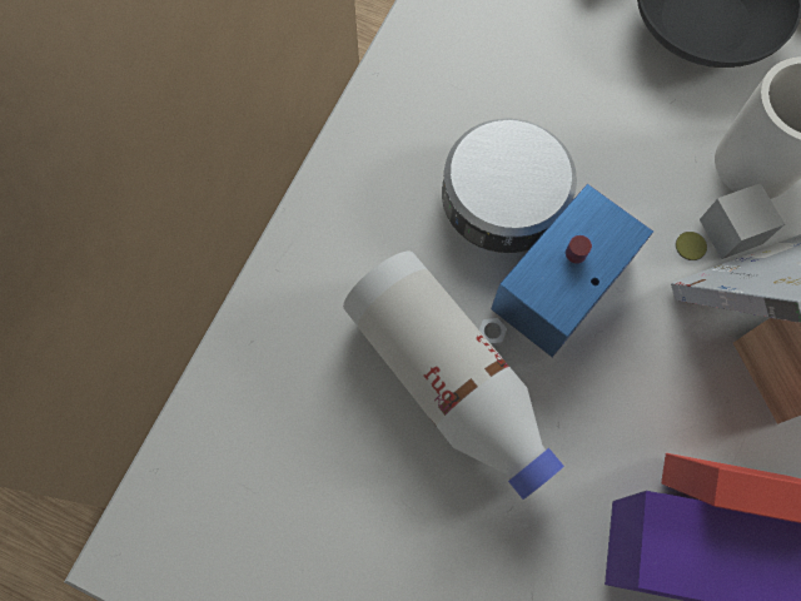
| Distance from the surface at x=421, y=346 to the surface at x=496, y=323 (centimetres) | 7.2 |
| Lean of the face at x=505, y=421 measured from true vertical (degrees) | 64 |
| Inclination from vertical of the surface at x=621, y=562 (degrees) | 0 |
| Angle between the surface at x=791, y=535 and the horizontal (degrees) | 0 |
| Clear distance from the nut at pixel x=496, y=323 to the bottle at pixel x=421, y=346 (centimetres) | 1.0 |
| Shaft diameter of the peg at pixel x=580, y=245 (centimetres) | 1.3 |
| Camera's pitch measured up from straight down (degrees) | 19 |
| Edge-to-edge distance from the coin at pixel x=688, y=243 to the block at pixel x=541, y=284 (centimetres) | 3.1 |
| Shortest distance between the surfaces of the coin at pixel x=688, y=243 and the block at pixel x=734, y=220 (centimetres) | 0.4 |
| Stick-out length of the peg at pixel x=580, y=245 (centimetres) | 1.2 |
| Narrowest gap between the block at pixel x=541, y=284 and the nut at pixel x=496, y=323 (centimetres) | 0.4 |
